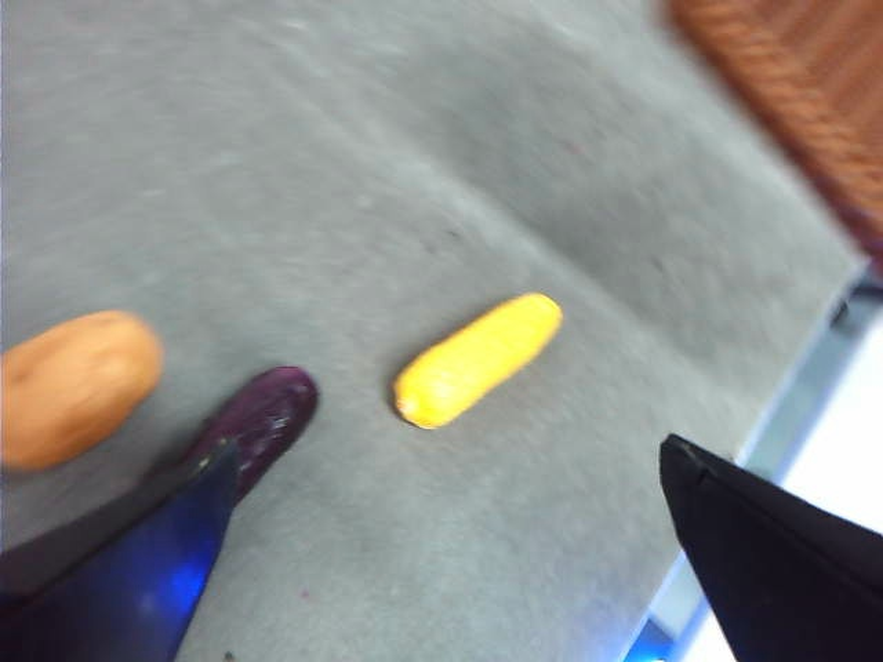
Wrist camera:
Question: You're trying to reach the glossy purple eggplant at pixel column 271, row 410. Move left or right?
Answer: The answer is left.

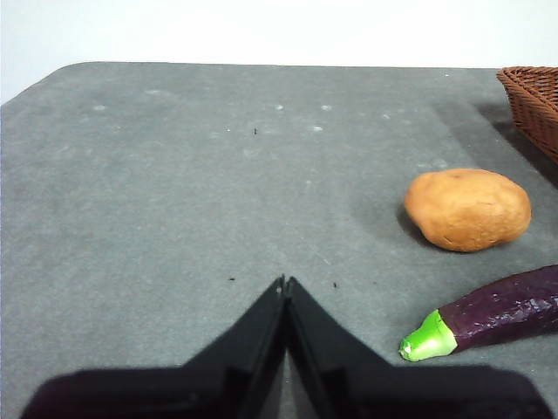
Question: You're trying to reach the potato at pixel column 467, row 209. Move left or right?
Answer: The answer is right.

